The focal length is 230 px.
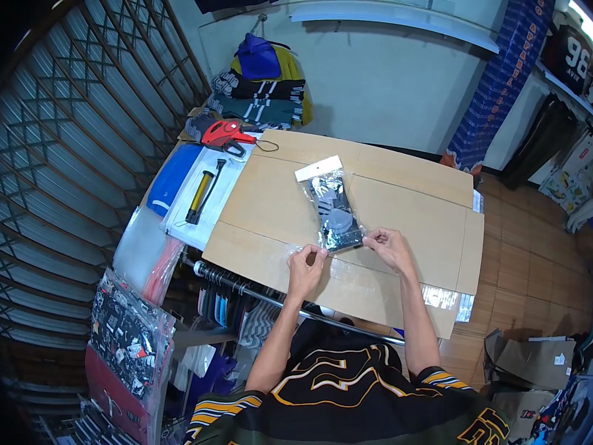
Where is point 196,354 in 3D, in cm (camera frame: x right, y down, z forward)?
(-37.6, 47.4, 67.5)

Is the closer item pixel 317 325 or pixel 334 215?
pixel 334 215

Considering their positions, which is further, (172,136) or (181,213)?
(172,136)

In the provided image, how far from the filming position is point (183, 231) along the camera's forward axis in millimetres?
701

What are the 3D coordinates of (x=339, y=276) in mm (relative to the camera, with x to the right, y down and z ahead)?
(108, 135, 555)

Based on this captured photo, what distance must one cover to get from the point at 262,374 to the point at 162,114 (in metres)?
1.923

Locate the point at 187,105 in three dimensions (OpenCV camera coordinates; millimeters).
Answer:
(-987, -1037, 1671)

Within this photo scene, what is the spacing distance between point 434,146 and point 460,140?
402 millimetres

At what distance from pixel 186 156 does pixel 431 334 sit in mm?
1140

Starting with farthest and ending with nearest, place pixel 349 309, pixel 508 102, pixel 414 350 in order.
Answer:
pixel 508 102
pixel 349 309
pixel 414 350

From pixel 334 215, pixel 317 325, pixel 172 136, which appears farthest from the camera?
pixel 172 136

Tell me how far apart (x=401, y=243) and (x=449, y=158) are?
1256mm

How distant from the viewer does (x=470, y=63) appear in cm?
87.6

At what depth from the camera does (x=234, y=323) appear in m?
0.840

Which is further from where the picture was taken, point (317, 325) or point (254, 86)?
point (254, 86)

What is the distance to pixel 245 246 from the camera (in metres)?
0.638

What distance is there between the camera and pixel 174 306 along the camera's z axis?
1.032 meters

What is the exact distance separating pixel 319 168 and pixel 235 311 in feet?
2.052

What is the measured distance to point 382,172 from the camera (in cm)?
62.5

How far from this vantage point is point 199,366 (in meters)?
0.666

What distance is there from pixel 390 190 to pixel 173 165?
96.4 centimetres

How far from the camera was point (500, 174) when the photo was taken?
1346mm

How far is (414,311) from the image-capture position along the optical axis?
1.322ft
